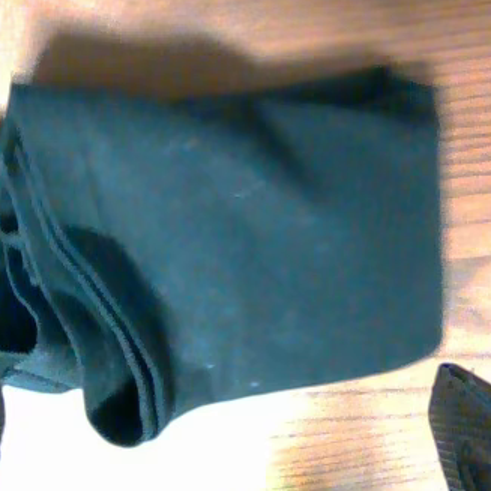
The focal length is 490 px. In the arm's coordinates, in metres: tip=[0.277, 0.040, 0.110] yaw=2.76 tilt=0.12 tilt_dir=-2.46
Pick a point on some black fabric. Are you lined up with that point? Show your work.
Black fabric: pixel (179, 251)
Spot straight below the gripper: (199, 246)
Offset right in the picture ≈ -0.007 m
Offset up in the picture ≈ -0.002 m
Picture right, in the arm's axes = (cos(yaw), sin(yaw)) = (cos(2.76), sin(2.76)) = (-0.928, 0.372)
Picture up, in the arm's axes = (-sin(yaw), cos(yaw)) = (-0.372, -0.928)
Move = offset right * picture right + offset up * picture up = -0.007 * (-0.928, 0.372) + (-0.002) * (-0.372, -0.928) = (0.007, -0.001) m
Goal = tip + move = (0.277, 0.040) + (0.007, -0.001) = (0.284, 0.039) m
Distance to move = sqrt(0.007^2 + (-0.001)^2) = 0.007 m
Lined up (within 0.02 m)? 0.007 < 0.02, so yes
